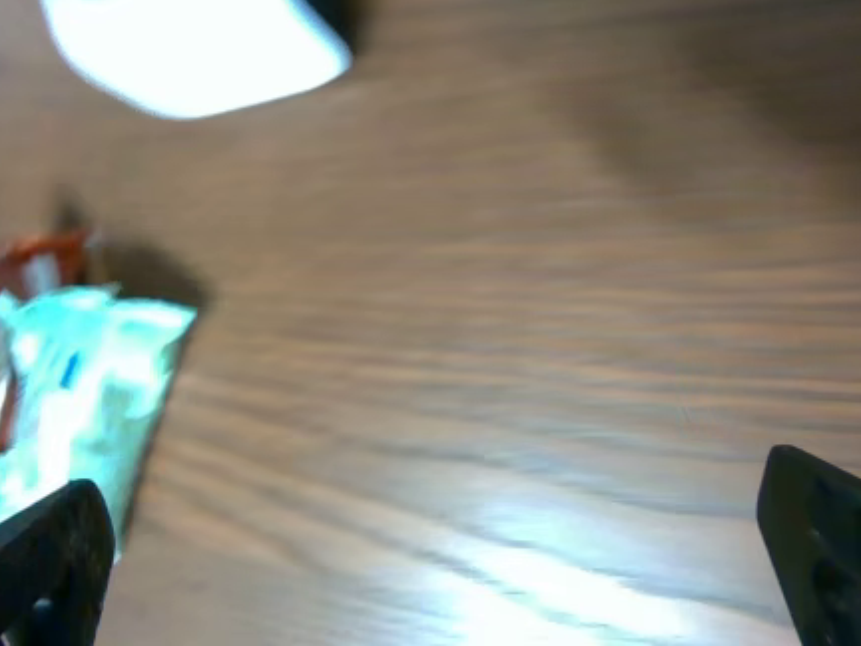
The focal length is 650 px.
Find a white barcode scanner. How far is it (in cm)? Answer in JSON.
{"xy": [192, 10], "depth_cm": 20.4}
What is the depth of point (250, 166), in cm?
26.5
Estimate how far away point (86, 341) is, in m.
0.254
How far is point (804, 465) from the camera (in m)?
0.084
